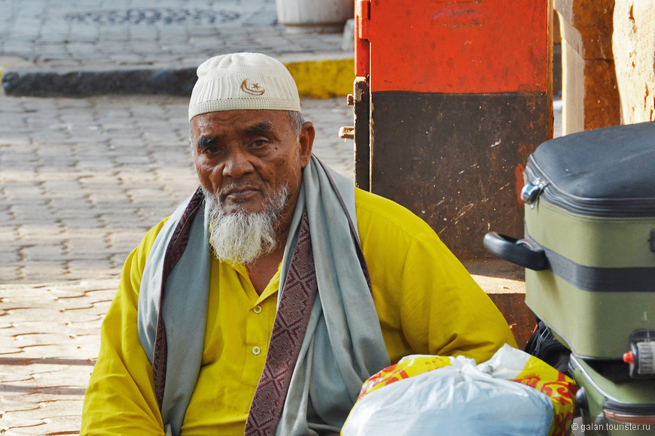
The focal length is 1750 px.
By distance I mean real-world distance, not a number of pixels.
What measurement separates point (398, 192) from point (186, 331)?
2128 mm

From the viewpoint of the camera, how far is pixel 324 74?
17.6 meters

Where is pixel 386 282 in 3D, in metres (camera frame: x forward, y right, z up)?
(4.31, 0.15, -0.16)

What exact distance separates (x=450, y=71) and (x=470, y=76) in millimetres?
71

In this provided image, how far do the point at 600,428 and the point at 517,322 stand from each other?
8.79 feet

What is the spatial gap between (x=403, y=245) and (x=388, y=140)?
1969 millimetres

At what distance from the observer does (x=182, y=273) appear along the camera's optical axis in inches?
175

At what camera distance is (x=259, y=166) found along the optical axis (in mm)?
4344

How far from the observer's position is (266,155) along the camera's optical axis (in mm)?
4363

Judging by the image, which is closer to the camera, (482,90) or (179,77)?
(482,90)

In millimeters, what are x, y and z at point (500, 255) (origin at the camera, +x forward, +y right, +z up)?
(3460, 342, -75)

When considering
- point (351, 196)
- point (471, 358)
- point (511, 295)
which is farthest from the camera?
point (511, 295)

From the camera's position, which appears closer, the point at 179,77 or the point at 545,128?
the point at 545,128

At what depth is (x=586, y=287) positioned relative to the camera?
10.2 feet

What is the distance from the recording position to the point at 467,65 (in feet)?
20.0

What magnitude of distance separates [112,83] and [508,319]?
12559 mm

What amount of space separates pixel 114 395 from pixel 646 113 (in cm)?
212

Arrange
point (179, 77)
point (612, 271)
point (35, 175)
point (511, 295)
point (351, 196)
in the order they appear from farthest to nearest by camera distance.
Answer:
point (179, 77) > point (35, 175) > point (511, 295) > point (351, 196) > point (612, 271)

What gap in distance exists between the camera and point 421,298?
13.8ft

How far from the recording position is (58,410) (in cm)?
659

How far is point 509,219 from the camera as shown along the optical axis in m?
6.36

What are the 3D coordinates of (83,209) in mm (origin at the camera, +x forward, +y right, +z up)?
(11898, -1660, 59)

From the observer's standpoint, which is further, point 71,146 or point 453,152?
point 71,146
